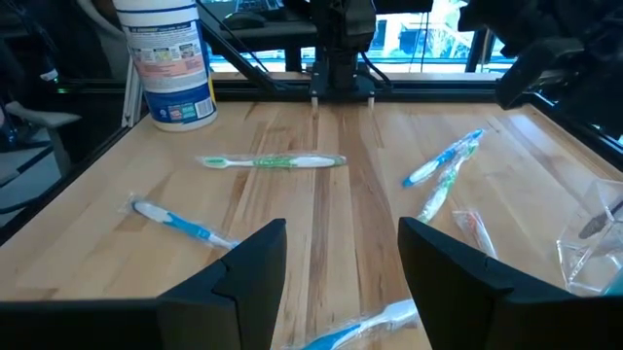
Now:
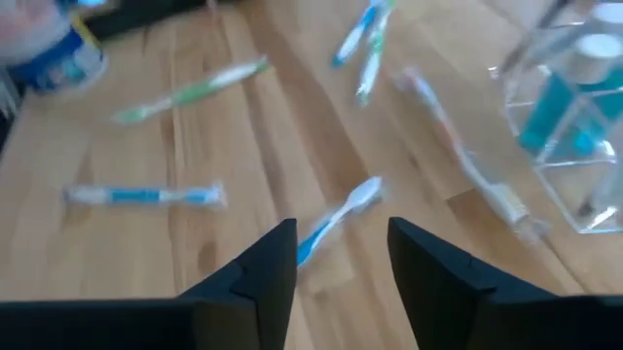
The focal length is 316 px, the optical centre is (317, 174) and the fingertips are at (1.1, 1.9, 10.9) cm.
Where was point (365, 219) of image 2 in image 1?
[394, 340]
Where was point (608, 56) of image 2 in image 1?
out of view
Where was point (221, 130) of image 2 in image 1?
[284, 201]
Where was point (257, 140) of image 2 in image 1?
[313, 221]
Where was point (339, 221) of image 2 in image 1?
[368, 329]
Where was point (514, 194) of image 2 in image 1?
out of view
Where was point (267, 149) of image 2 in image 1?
[319, 232]
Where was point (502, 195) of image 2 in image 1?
out of view
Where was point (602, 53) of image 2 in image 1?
out of view
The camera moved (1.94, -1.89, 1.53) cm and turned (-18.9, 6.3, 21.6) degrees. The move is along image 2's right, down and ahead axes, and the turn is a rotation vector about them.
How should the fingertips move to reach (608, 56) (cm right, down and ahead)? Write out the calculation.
Match in image 1: out of view, so can't triangulate
Depth by eye ≈ 17.8 cm
Right of the camera ≈ 16.6 cm
Down from the camera ≈ -6.7 cm
Offset = (right, down, depth) - fingertips = (16.6, -6.7, 17.8) - (1.1, 1.9, 10.9) = (15.5, -8.6, 6.9) cm
Between the fingers? no
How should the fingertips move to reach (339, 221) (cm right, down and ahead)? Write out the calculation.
Match in image 1: (368, 329)
Lens distortion: small
With the camera's turn undone = (368, 329) rotated by (18.9, -6.3, -21.6) degrees = (360, 195)
Parallax in y = 195 - 221 = -26 px
Pixels from centre = 195 - 174 = 21 px
Depth = (focal length × move down - pixels from centre × move ahead) / parallax = (316 × (-1.89) - 21 × 1.53) / (-26) = (-597.24 - 32.13) / (-26) = -629.37 / (-26) = 24.2 cm
Right of the camera = (x - centre x) × depth / focal length = (339 - 317) × 24.2 / 316 = 1.7 cm
Down from the camera = (y - centre y) × depth / focal length = (221 - 174) × 24.2 / 316 = 3.6 cm
Offset = (right, down, depth) - fingertips = (1.7, 3.6, 24.2) - (1.1, 1.9, 10.9) = (0.6, 1.7, 13.3) cm
Between the fingers? no
